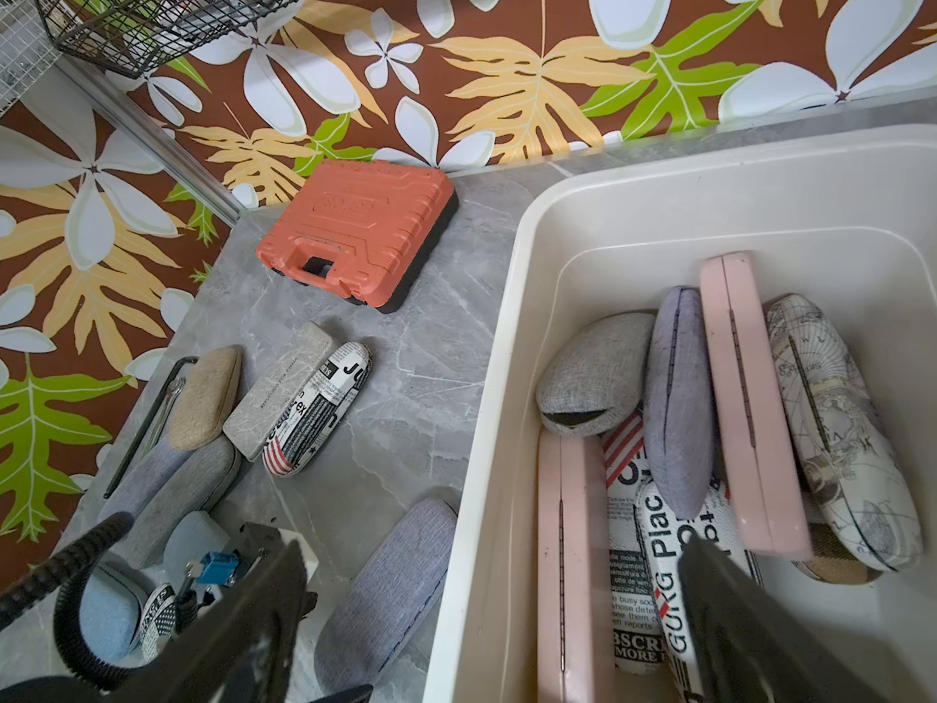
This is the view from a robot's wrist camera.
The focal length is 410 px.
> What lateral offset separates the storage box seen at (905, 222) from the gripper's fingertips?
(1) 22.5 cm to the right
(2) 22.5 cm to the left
(1) 22.5 cm to the right
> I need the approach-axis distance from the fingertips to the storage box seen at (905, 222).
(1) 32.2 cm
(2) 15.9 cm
(2) 15.9 cm
